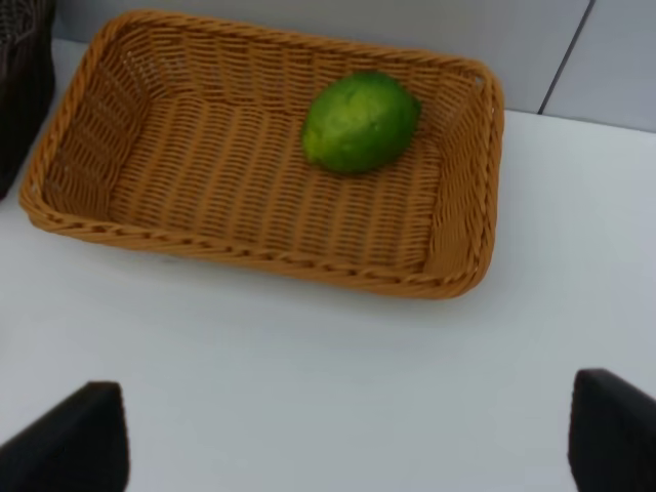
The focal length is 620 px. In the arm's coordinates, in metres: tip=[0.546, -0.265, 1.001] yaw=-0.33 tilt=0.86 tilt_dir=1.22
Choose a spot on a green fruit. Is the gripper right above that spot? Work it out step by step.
Green fruit: pixel (361, 122)
Going straight down, the gripper lands: below the image
Error right in the image ≈ 0.027 m
Error up in the image ≈ 0.251 m
Image right, in the arm's axes = (cos(yaw), sin(yaw)) = (cos(-0.33), sin(-0.33)) = (0.946, -0.324)
Image up, in the arm's axes = (-sin(yaw), cos(yaw)) = (0.324, 0.946)
Move = error right · image right + error up · image up = 0.027 · (0.946, -0.324) + 0.251 · (0.324, 0.946) = (0.107, 0.229) m
Target = tip + move = (0.546, -0.265) + (0.107, 0.229) = (0.653, -0.036) m
Length of the move = √(0.107² + 0.229²) = 0.253 m
Lined up (within 0.02 m)? 0.253 ≥ 0.02, so no
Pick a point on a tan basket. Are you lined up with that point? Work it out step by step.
Tan basket: pixel (169, 153)
Going straight down, the gripper lands: below the image
Error right in the image ≈ -0.120 m
Error up in the image ≈ 0.262 m
Image right, in the arm's axes = (cos(yaw), sin(yaw)) = (cos(-0.33), sin(-0.33)) = (0.946, -0.324)
Image up, in the arm's axes = (-sin(yaw), cos(yaw)) = (0.324, 0.946)
Move = error right · image right + error up · image up = -0.120 · (0.946, -0.324) + 0.262 · (0.324, 0.946) = (-0.029, 0.287) m
Target = tip + move = (0.546, -0.265) + (-0.029, 0.287) = (0.517, 0.022) m
Length of the move = √((-0.029)² + 0.287²) = 0.288 m
Lined up (within 0.02 m)? 0.288 ≥ 0.02, so no
